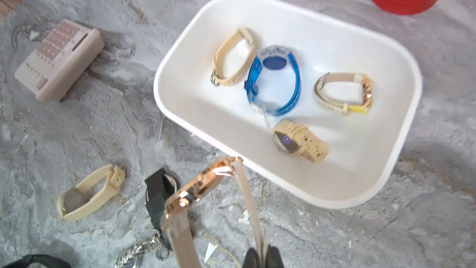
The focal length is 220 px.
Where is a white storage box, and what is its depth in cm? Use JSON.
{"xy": [334, 46], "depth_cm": 25.3}
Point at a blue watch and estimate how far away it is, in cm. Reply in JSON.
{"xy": [274, 56], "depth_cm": 26.0}
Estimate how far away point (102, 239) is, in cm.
25.6
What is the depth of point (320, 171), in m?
0.23
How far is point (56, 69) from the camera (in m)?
0.32
